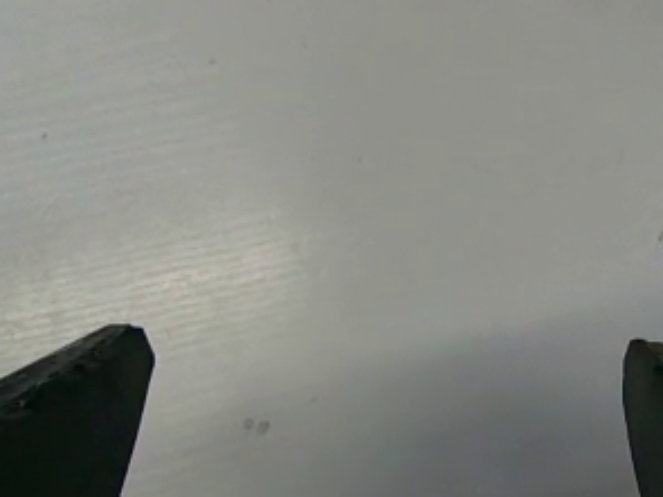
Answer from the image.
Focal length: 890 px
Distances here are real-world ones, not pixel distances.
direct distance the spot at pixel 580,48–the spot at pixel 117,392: 0.249 meters.
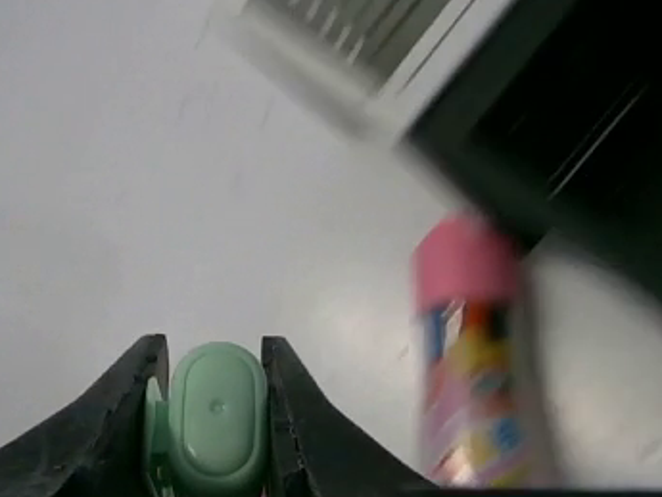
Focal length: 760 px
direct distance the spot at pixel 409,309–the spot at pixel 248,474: 0.253 meters.
